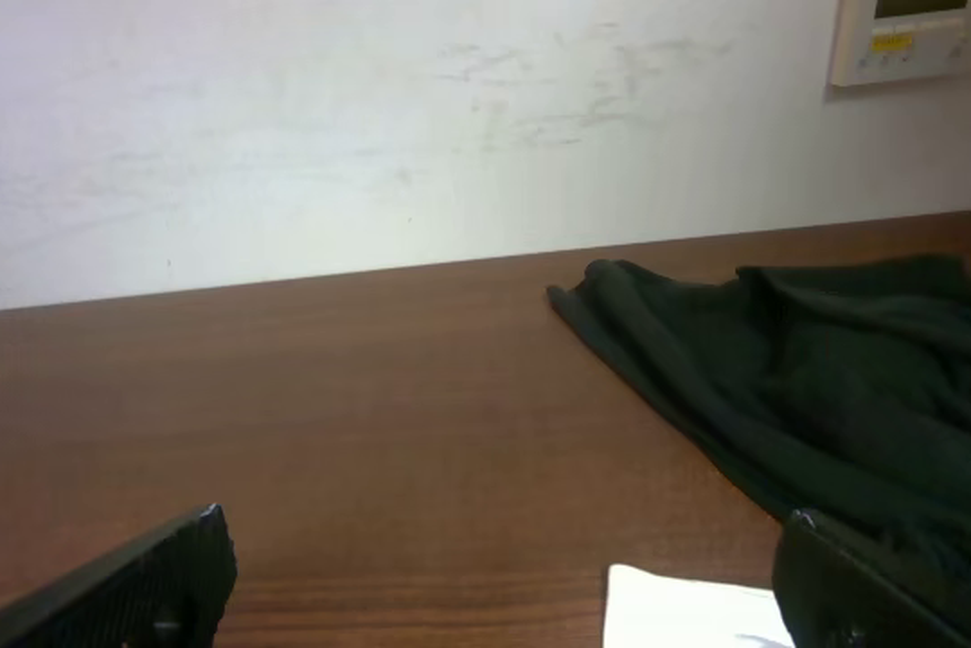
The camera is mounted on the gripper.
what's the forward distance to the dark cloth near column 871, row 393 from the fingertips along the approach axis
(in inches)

The dark cloth near column 871, row 393 is 7.6 in ahead.

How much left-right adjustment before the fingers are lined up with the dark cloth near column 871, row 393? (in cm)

Something like 19.3 cm to the right.

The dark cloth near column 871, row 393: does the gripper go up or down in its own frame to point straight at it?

It's down.

